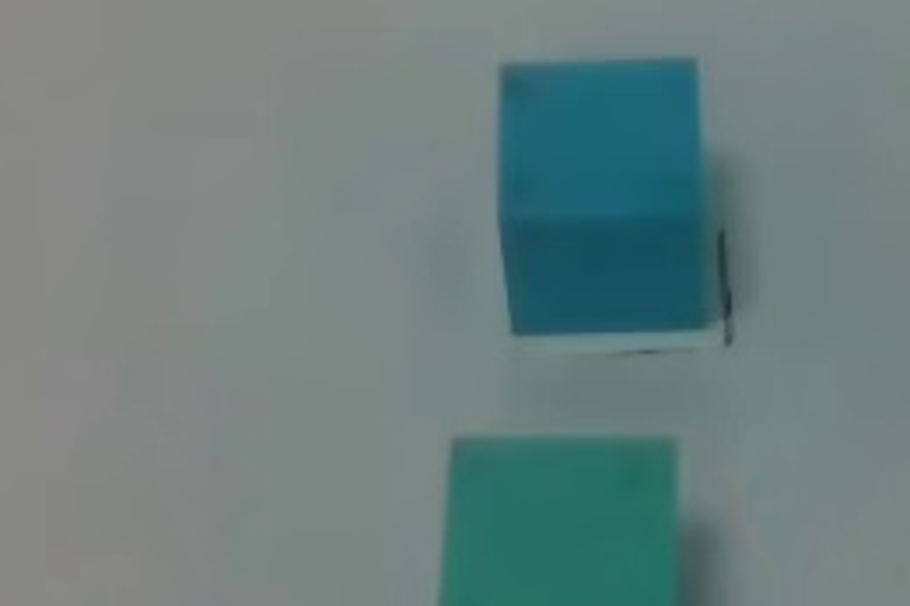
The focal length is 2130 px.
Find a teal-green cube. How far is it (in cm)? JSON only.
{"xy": [558, 600], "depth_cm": 36.0}
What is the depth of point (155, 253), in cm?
45.1
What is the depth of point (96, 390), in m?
0.429
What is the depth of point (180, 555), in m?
0.407
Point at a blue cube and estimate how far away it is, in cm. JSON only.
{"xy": [603, 197], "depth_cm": 40.9}
